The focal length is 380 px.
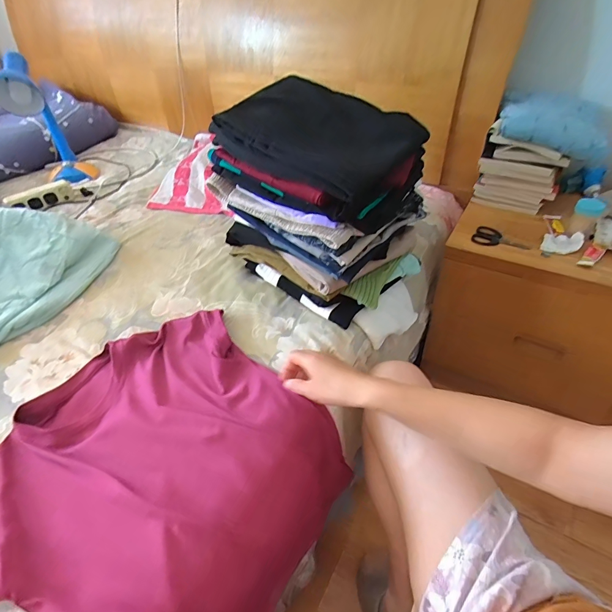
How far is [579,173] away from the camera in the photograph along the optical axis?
87.5 cm

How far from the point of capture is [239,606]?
43.6 cm

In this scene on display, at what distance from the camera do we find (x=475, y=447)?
0.430m

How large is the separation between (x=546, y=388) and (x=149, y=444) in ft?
2.843

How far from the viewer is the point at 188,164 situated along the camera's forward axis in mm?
1152

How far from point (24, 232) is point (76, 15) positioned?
1038 mm

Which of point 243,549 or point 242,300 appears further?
point 242,300

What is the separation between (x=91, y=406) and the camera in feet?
1.908

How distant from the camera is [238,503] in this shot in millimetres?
481

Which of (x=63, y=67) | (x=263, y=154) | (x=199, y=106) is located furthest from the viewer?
(x=63, y=67)

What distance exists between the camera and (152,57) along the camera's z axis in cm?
121.2

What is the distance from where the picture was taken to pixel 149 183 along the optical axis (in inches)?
45.88

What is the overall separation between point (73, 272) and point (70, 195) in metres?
0.446

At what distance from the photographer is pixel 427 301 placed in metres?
0.936

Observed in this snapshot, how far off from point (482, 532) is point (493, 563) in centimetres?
3.5

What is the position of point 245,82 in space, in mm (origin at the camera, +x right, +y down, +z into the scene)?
(-181, -666, 1117)

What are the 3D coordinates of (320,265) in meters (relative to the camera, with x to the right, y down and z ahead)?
(0.025, -0.070, 0.647)

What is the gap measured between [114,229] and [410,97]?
2.787 feet

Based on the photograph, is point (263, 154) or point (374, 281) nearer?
point (263, 154)

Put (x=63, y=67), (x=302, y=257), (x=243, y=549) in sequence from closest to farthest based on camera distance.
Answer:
1. (x=243, y=549)
2. (x=302, y=257)
3. (x=63, y=67)

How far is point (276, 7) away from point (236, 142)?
586 mm

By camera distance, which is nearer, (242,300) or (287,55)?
(242,300)

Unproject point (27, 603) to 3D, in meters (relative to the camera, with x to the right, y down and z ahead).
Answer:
(-0.299, 0.320, 0.403)
